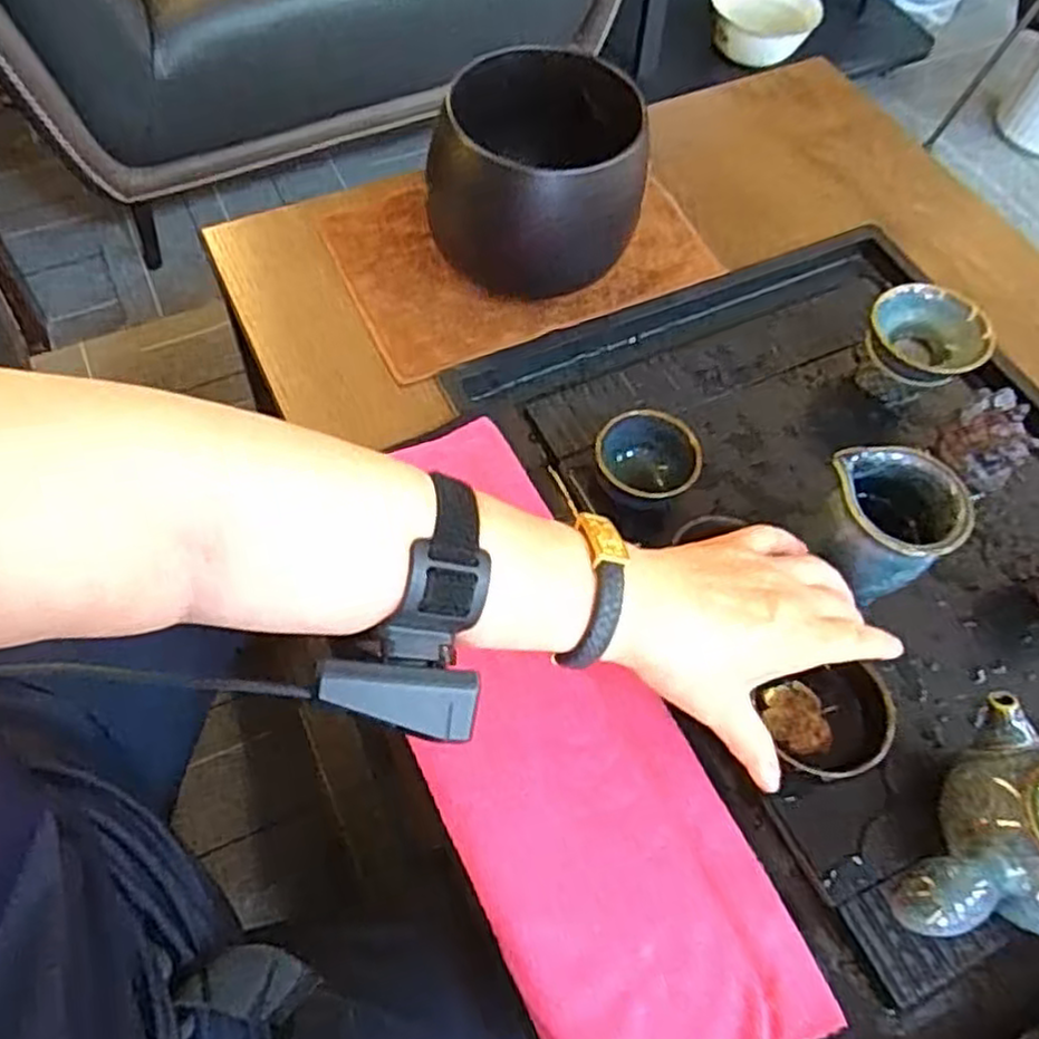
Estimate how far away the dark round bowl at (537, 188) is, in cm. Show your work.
Edges: (537, 46), (537, 300)
Physical span ≈ 17.8 cm
Span in the image = 300 - 46 = 254 px
Focal length ≈ 780 px
Distance = focal length · physical span / span in the image = 780 · 17.8 / 254 = 54.7 cm
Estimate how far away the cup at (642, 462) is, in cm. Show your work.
Edges: (593, 456), (703, 456)
Physical span ≈ 7.1 cm
Span in the image = 703 - 593 = 110 px
Distance = focal length · physical span / span in the image = 780 · 7.1 / 110 = 50.3 cm
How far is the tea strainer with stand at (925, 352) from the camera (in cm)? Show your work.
Edges: (858, 347), (995, 347)
Physical span ≈ 9.3 cm
Span in the image = 995 - 858 = 137 px
Distance = focal length · physical span / span in the image = 780 · 9.3 / 137 = 52.9 cm
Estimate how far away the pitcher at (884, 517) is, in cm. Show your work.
Edges: (822, 556), (945, 465)
Physical span ≈ 9.0 cm
Span in the image = √((945 - 822)² + (556 - 465)²) = 153 px
Distance = focal length · physical span / span in the image = 780 · 9.0 / 153 = 45.9 cm
